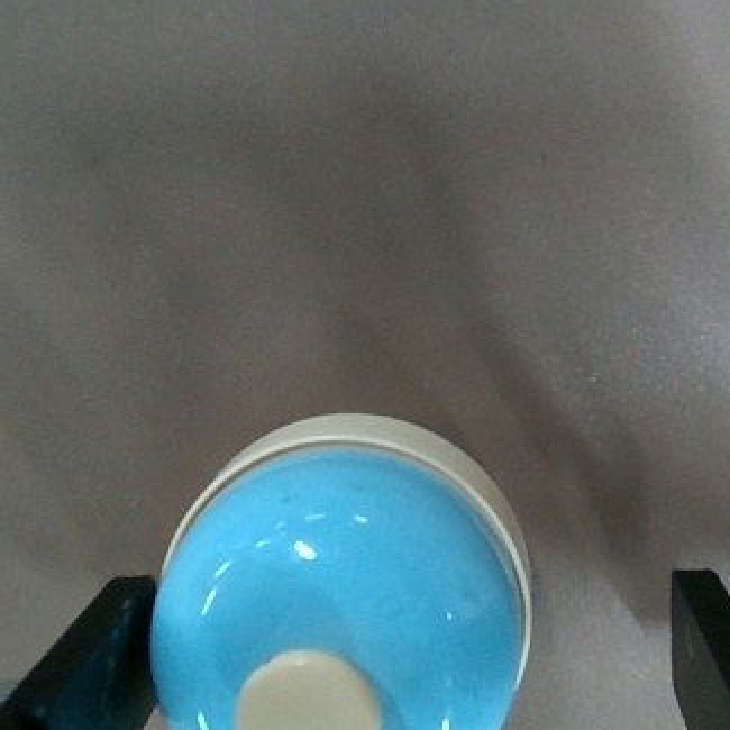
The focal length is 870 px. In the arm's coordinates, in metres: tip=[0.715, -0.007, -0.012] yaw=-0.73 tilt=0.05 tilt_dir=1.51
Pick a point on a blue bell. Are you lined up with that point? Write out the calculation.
Blue bell: at (344, 627)
Going straight down, the gripper lands at: (415, 587)
Error right in the image ≈ -0.005 m
Error up in the image ≈ 0.014 m, after correcting for the viewing angle (in raw pixels, the point is below the landing spot)
Image right, in the arm's axes = (cos(yaw), sin(yaw)) = (cos(-0.73), sin(-0.73)) = (0.745, -0.667)
Image up, in the arm's axes = (-sin(yaw), cos(yaw)) = (0.667, 0.745)
Move = error right × image right + error up × image up = -0.005 × (0.745, -0.667) + 0.014 × (0.667, 0.745) = (0.006, 0.014) m
New position = tip + move = (0.715, -0.007) + (0.006, 0.014) = (0.721, 0.007) m
Distance to move = √(0.006² + 0.014²) = 0.015 m
Lined up (within 0.02 m)? 0.015 < 0.02, so yes
